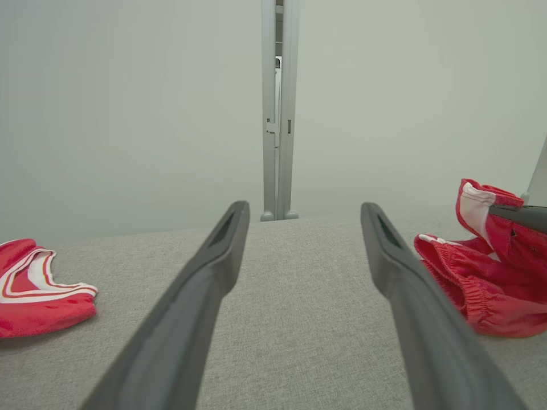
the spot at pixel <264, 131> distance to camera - 0.707 m
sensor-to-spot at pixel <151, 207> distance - 0.738 m
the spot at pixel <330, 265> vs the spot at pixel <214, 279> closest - The spot at pixel <214, 279>
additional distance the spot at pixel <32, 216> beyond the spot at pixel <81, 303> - 0.406 m
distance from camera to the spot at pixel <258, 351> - 0.250 m
